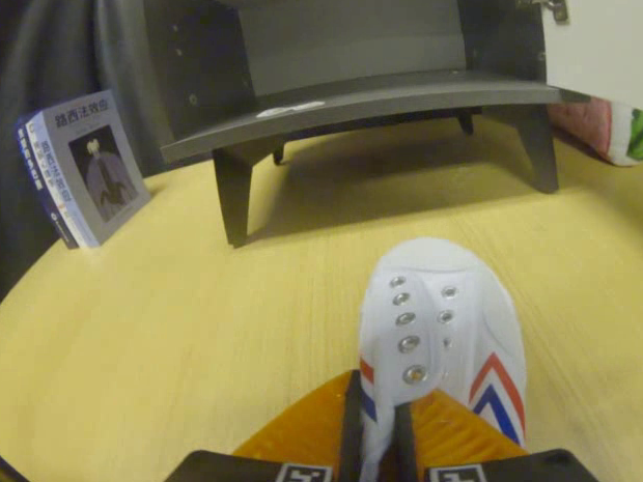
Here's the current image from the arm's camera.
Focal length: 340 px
[INFO] the yellow wooden tabletop near x=155, y=345 distance from viewpoint (centimetres): 24.8
[INFO] depth to the grey wooden shoe cabinet near x=352, y=45 (centimetres): 41.8
[INFO] farther one between the point at x=416, y=31 and the point at x=282, y=244: point at x=416, y=31
[INFO] Distance (the yellow wooden tabletop near x=155, y=345, the point at x=529, y=307) (centimetres): 28.9
